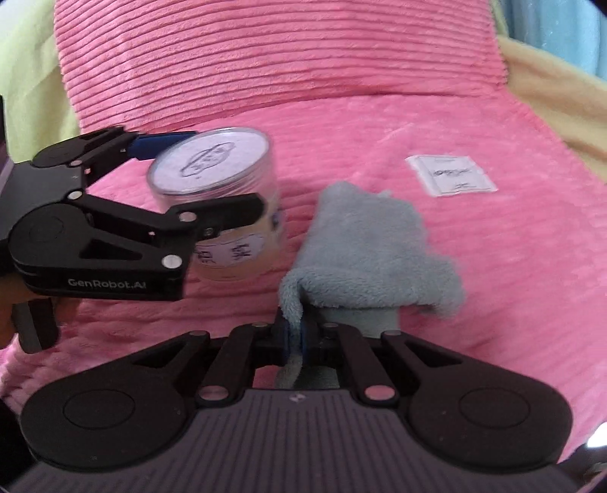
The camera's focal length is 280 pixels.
Q1. What is the depth value of the surface at (x=515, y=88)? Measure in m.
A1. 0.396

Q2. Can you tell how far the surface at (x=200, y=31) is from the camera? Measure in m.
A2. 0.389

Q3. Report the depth value at the surface at (x=517, y=302). Measure in m.
A3. 0.134

Q4. Tell me the distance from the viewpoint to the surface at (x=156, y=21). Measure in m.
A4. 0.356

